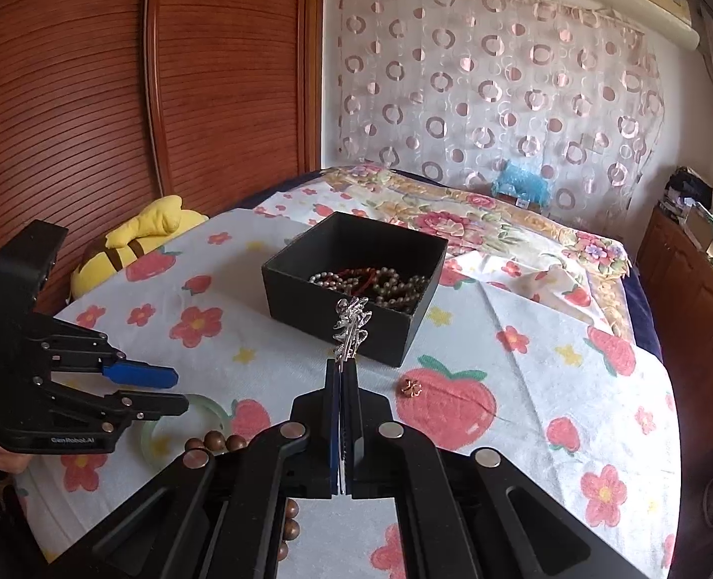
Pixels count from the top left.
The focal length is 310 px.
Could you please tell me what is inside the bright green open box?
The box is black; it holds beaded jewellery.
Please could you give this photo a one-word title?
Jewellery
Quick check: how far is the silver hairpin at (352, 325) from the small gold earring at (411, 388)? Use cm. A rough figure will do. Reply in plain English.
From the silver hairpin at (352, 325) to the small gold earring at (411, 388) it is 10 cm.
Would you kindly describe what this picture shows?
A black gripper holds a shiny silver ornament in front of an open black box of beads, on a white cloth printed with strawberries and flowers, with a second gripper at the left.
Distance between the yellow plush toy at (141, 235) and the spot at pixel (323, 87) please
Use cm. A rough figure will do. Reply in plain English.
The real-world distance between the yellow plush toy at (141, 235) and the spot at pixel (323, 87) is approximately 201 cm.
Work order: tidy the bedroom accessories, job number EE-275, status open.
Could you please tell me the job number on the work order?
The job number is EE-275.
